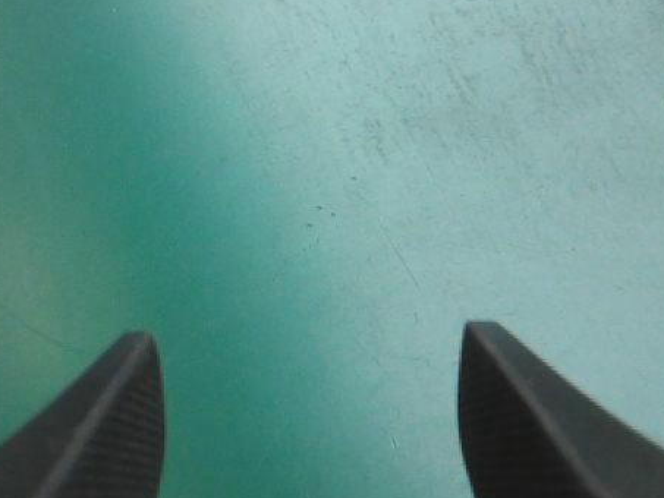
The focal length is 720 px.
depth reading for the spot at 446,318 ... 42.4 centimetres.
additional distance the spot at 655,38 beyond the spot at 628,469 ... 39.8 centimetres.
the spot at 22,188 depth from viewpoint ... 50.2 centimetres.
